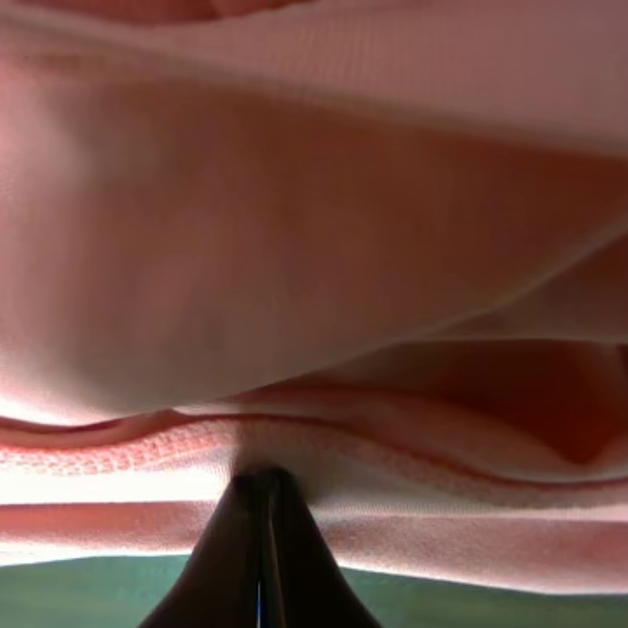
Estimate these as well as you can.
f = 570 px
**Please tell me if, in the camera image, the end effector must shift up or down to be aimed at the pink fabric @ 384,245.**
In the picture, up.

**What forward distance along the tool axis separates the fingertips from the pink fabric @ 384,245 (centimetres)?**
0.8 cm in the pointing direction.

**Which side of the fingers is the pink fabric @ 384,245 on, and how far over (centimetres)?**
About 1.8 cm to the right, I think.

